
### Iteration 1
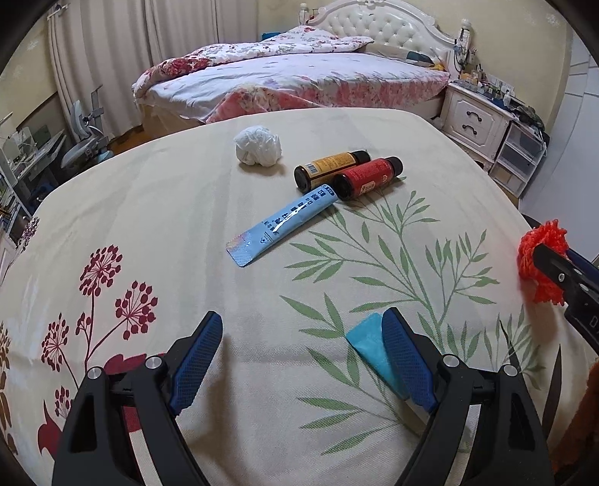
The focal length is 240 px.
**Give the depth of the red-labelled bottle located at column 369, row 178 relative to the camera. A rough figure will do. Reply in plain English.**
Estimated at 18cm.

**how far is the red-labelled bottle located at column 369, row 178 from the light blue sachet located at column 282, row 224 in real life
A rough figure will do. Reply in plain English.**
Around 8cm, point to point.


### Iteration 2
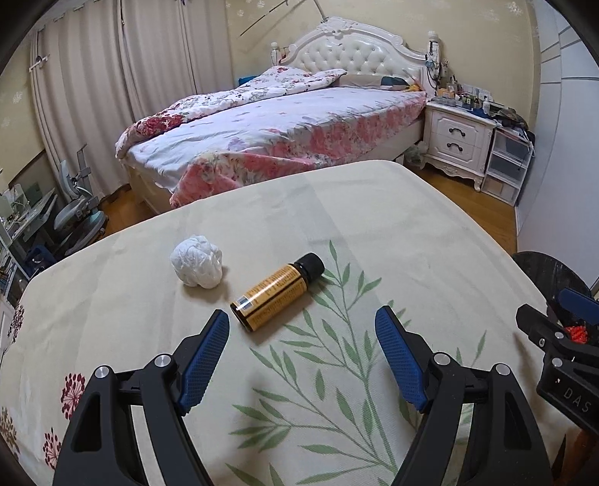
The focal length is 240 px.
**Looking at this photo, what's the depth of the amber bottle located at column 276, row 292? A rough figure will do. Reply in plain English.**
The depth is 15cm.

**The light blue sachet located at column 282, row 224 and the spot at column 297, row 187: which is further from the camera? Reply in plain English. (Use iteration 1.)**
Farther: the spot at column 297, row 187

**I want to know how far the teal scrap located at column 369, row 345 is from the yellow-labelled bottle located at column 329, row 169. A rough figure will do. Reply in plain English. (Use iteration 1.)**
14cm

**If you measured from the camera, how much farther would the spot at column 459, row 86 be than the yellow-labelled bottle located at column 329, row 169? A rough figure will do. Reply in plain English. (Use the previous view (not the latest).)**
Roughly 93cm farther from the camera.

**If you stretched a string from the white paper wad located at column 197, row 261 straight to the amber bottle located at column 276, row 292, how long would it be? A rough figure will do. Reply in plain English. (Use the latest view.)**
Somewhere around 7cm.

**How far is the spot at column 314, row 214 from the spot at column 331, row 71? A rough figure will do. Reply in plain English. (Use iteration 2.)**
Straight line: 205cm.

